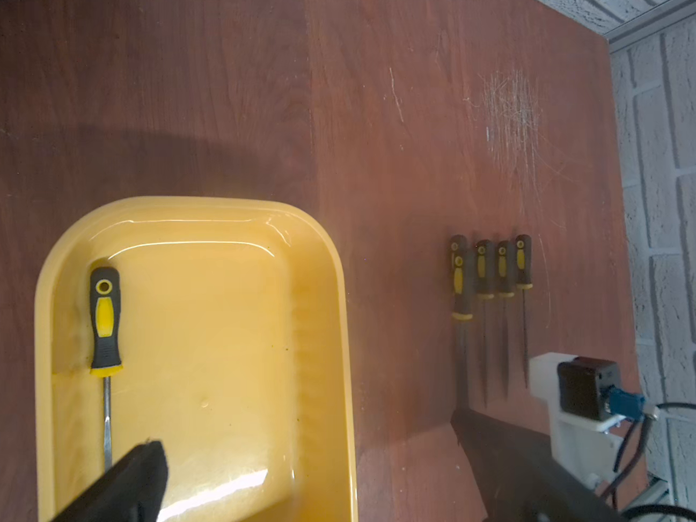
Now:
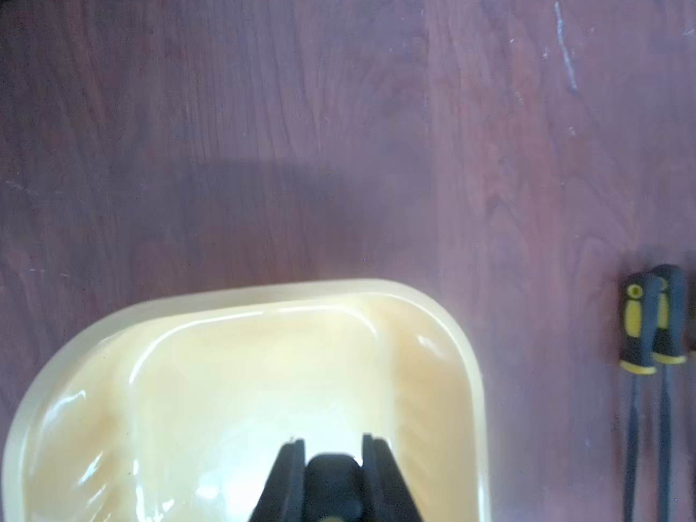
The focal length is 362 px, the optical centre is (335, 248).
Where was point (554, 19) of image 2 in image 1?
[389, 77]
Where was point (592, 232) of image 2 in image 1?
[415, 211]
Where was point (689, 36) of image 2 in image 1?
[466, 101]
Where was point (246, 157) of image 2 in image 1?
[185, 134]
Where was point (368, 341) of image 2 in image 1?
[270, 270]
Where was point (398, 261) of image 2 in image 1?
hidden
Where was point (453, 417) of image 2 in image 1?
[325, 300]
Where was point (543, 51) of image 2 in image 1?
[383, 95]
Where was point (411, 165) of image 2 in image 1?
[300, 154]
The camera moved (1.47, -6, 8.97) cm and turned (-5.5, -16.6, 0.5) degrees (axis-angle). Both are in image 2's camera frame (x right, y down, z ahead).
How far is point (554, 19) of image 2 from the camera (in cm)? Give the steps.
In image 1: (389, 77)
Lens distortion: small, but non-square pixels can throw off triangulation
Estimated depth ~ 22.9 cm
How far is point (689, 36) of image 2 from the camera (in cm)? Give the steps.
In image 1: (466, 101)
Lens distortion: small, but non-square pixels can throw off triangulation
Estimated depth ~ 25.4 cm
